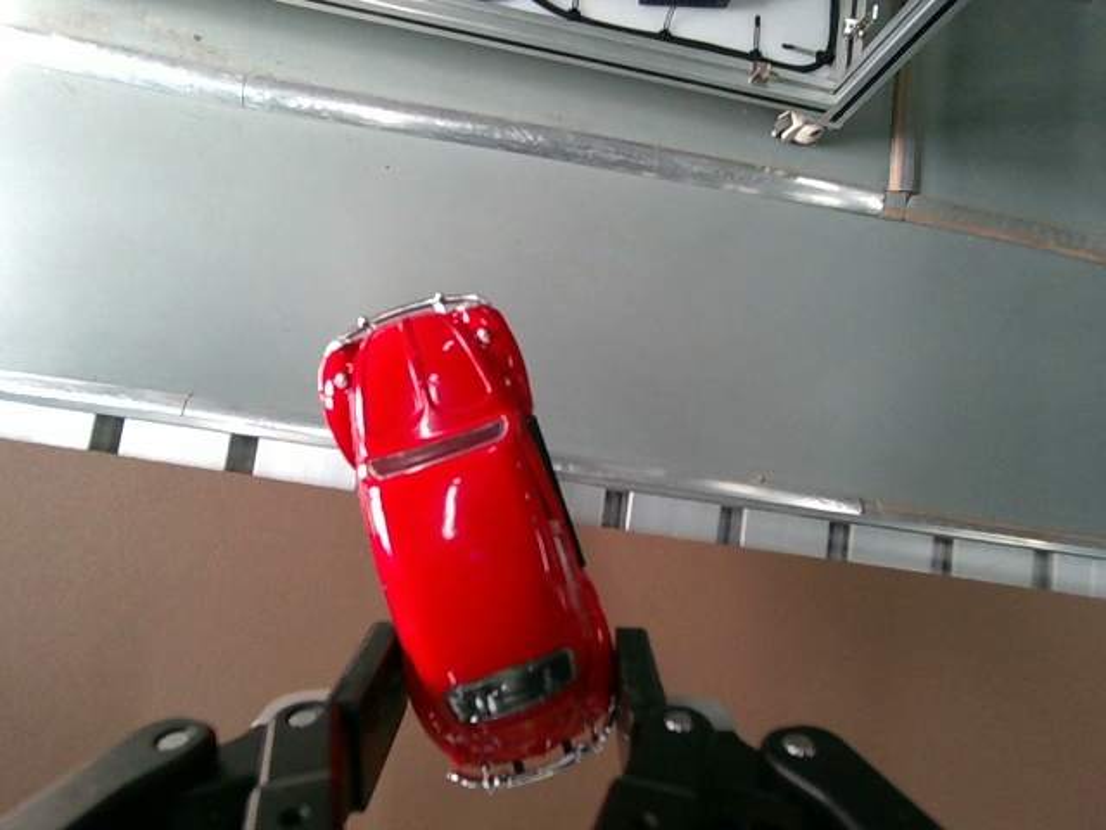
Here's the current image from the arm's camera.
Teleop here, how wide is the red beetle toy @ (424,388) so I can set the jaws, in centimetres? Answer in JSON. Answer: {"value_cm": 3.9}
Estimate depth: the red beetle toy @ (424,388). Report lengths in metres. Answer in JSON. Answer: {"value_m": 0.139}
